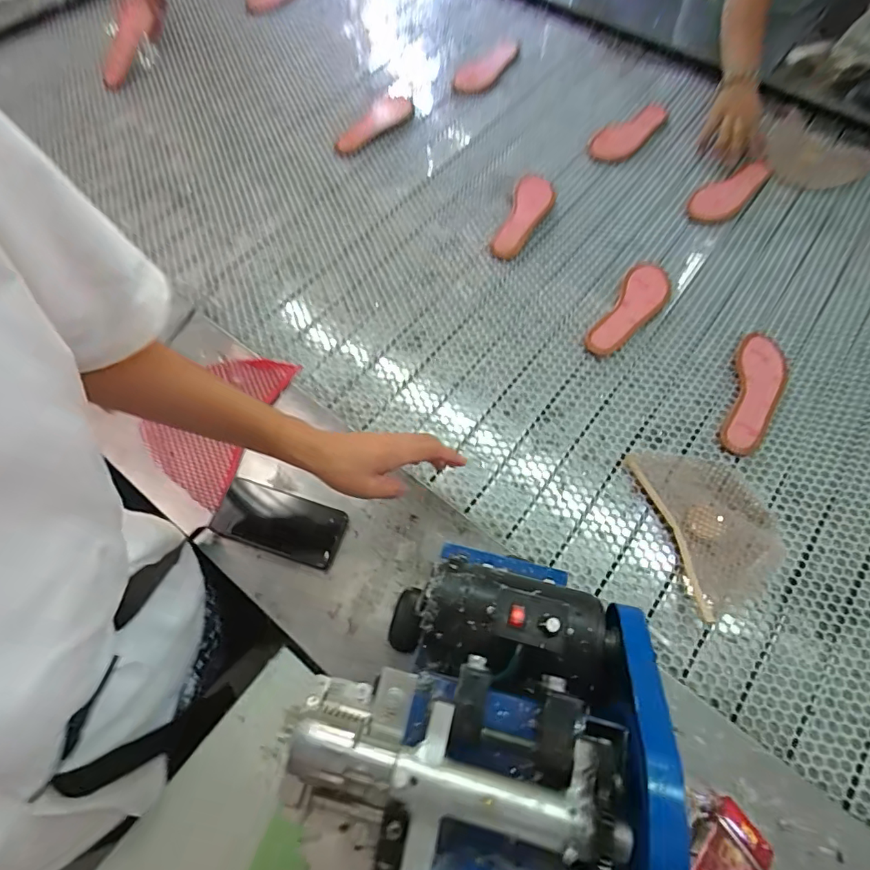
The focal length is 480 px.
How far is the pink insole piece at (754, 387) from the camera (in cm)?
72.6
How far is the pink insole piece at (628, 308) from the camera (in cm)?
78.9
